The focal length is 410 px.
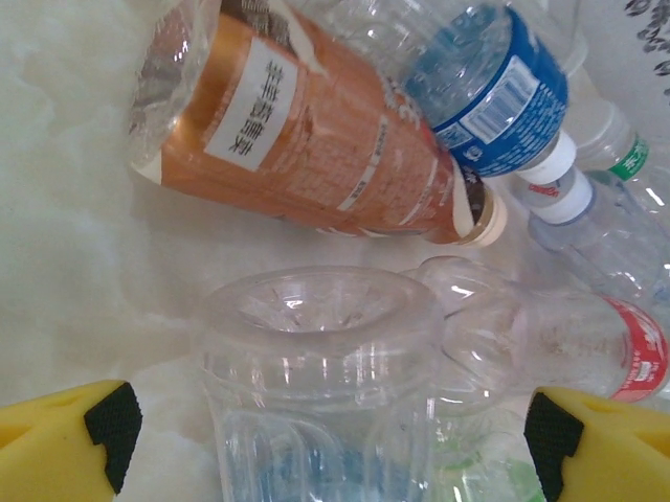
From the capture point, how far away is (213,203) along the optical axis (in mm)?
148

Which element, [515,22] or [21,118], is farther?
[515,22]

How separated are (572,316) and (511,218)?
0.240ft

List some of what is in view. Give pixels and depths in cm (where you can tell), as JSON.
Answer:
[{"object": "clear bottle", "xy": [314, 336]}, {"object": "red-labelled bottle", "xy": [633, 350], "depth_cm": 19.3}, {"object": "blue-labelled bottle", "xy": [493, 73], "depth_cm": 15.4}, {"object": "orange-labelled bottle", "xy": [314, 136], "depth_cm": 10.4}]

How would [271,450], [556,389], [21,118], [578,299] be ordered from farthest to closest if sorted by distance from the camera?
[578,299]
[271,450]
[21,118]
[556,389]

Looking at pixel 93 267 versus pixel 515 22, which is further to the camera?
pixel 515 22

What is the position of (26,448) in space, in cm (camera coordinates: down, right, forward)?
(3.0, -4.6, 6.3)

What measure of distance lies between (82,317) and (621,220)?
27.0 centimetres

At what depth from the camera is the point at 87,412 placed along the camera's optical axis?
7.6cm

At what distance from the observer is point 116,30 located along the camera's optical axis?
134 millimetres

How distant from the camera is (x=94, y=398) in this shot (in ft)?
0.26

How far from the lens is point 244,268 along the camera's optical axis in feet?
0.50

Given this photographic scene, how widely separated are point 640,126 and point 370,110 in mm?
382

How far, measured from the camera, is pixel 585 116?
250 millimetres

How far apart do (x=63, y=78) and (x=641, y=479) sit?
0.17m

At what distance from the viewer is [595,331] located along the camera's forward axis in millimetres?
199

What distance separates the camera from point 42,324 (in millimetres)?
116

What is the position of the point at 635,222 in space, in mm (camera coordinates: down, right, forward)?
(-19, 185, 245)
